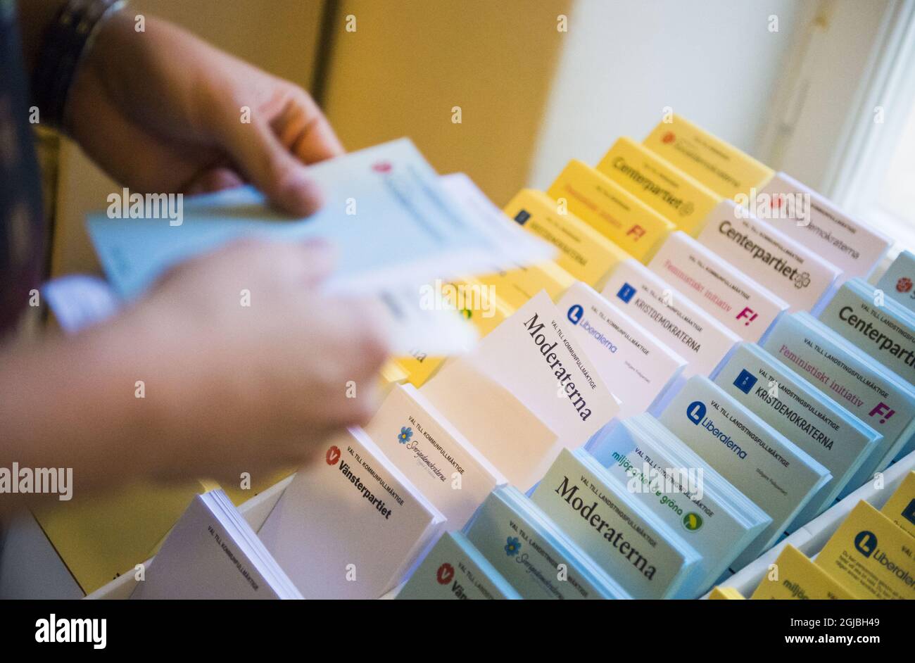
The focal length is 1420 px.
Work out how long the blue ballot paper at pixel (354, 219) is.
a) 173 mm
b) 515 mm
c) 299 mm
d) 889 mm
a) 173 mm
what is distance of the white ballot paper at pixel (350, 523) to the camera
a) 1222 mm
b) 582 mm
b) 582 mm
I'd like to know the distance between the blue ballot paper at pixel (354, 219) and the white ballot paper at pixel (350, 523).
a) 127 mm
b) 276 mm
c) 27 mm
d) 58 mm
a) 127 mm
